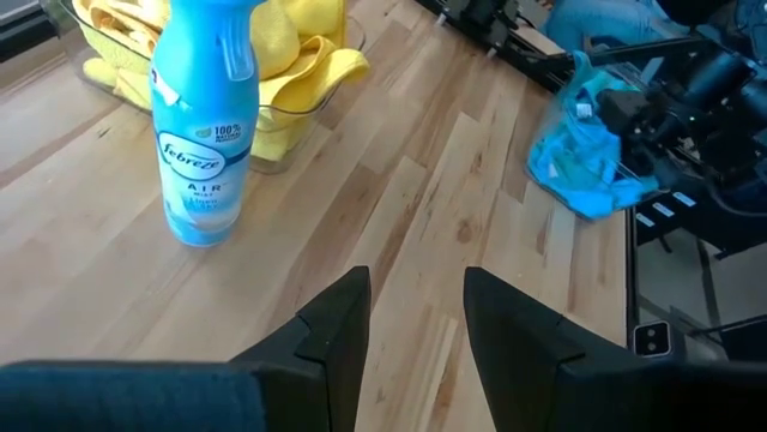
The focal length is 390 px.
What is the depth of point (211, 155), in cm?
23.1
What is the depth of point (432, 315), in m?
0.398
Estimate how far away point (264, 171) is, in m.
0.401
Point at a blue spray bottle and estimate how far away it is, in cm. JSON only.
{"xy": [204, 73], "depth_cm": 18.5}
